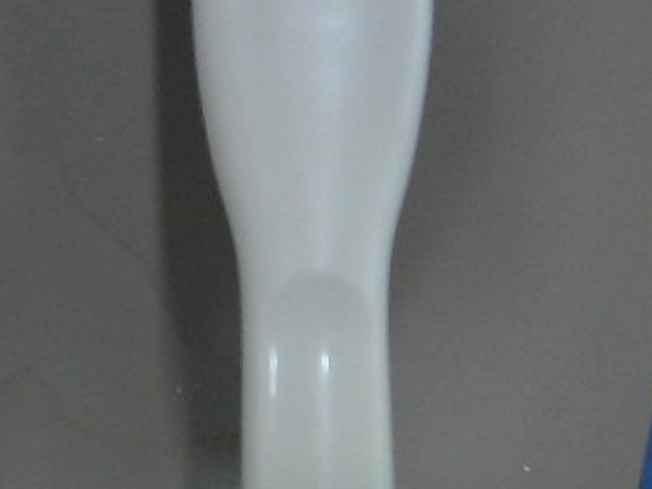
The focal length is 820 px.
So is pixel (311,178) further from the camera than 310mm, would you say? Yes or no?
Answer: No
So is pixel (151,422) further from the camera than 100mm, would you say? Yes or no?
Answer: Yes
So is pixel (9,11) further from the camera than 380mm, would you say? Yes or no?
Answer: No
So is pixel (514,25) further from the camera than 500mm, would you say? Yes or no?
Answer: No
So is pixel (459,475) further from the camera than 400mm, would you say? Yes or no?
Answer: No
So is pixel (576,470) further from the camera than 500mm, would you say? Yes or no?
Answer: No
